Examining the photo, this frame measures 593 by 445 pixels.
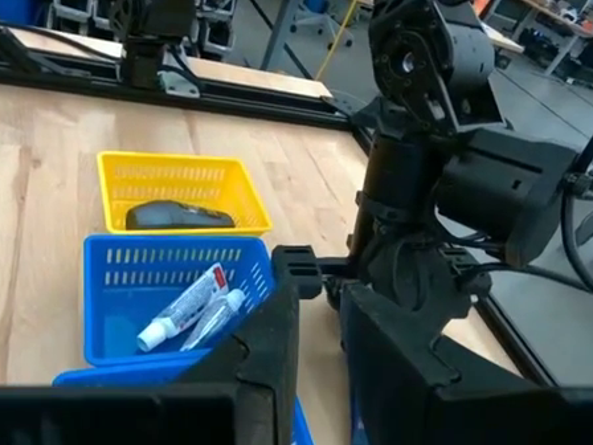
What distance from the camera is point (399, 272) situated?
0.31m

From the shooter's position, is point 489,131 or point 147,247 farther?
point 147,247

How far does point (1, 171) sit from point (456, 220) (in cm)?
42.5

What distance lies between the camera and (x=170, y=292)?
38.3cm

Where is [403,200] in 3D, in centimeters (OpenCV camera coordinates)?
(7.5, -1.6, 30.9)

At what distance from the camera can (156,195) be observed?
0.46 m

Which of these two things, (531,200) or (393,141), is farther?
(393,141)

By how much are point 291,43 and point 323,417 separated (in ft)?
11.99

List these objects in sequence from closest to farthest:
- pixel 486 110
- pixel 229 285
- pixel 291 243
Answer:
pixel 486 110 < pixel 229 285 < pixel 291 243

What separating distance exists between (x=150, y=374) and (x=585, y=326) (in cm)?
249.5

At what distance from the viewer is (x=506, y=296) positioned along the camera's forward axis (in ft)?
6.98

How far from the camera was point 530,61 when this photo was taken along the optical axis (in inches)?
231.44

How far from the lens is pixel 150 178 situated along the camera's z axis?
17.38 inches

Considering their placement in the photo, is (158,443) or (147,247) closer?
(158,443)

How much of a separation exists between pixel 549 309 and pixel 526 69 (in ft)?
15.32

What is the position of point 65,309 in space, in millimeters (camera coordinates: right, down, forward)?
(-188, 70, 337)

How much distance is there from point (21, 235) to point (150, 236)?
0.419 ft

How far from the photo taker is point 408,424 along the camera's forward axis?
66 mm

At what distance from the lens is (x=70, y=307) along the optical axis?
0.34 m

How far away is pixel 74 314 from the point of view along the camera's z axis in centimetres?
33.6

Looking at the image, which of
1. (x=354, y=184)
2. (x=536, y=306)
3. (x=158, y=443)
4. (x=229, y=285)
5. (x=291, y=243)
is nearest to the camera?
(x=158, y=443)

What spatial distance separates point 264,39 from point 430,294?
11.259ft

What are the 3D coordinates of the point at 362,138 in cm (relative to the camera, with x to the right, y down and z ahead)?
(11.2, -14.6, 74.8)
